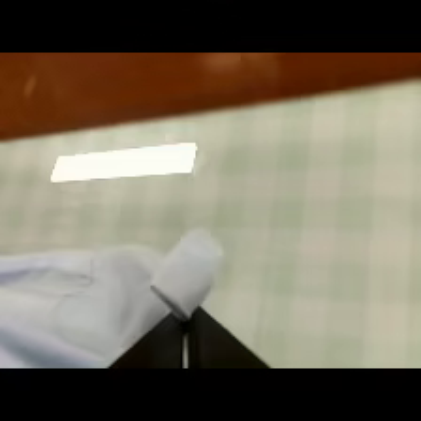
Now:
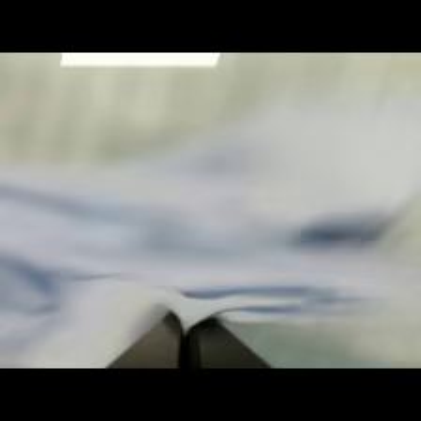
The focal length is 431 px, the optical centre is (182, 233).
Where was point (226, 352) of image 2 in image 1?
on the gripper
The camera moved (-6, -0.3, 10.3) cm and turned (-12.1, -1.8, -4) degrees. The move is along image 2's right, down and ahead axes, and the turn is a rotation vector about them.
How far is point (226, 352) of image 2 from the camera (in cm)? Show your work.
In image 1: it moves with the camera, so can't triangulate
Estimated depth: about 14.5 cm
